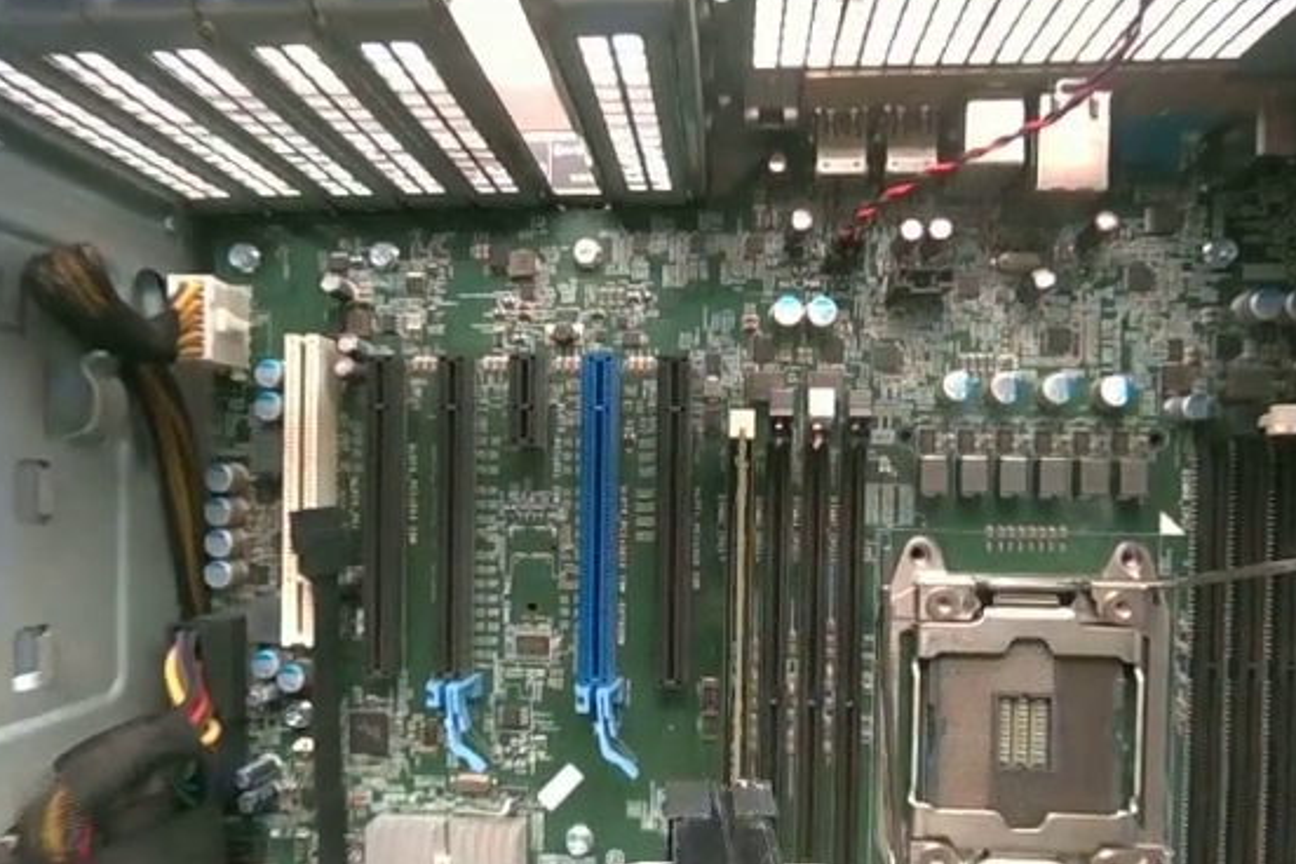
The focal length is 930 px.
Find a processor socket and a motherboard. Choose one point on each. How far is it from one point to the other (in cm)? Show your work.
Processor socket: pixel (1034, 677), depth ≈ 24.7 cm
Motherboard: pixel (806, 503), depth ≈ 25.2 cm
Difference across the image ≈ 7.6 cm
Depth difference = 25.2 - 24.7 = 0.5 cm
Total distance = √(difference across the image² + depth difference²) = √(7.6² + 0.5²) = 7.6 cm
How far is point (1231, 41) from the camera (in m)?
0.203
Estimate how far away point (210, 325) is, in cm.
24.4
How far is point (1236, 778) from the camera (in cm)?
24.3
